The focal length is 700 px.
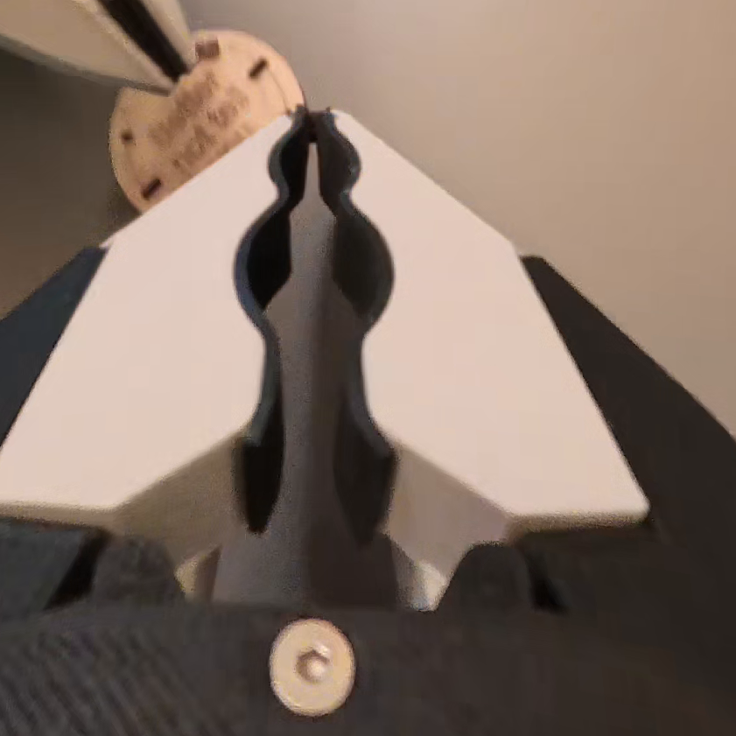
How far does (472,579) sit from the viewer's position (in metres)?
0.066

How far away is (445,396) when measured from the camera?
79 mm

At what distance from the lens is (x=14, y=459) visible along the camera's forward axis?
2.77 inches

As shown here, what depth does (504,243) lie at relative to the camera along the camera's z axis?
0.318 ft

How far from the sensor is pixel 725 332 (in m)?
0.155

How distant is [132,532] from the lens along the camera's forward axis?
0.068m

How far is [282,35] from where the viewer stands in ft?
0.544

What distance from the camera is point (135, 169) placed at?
0.564 ft

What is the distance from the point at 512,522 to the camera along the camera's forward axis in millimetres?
70
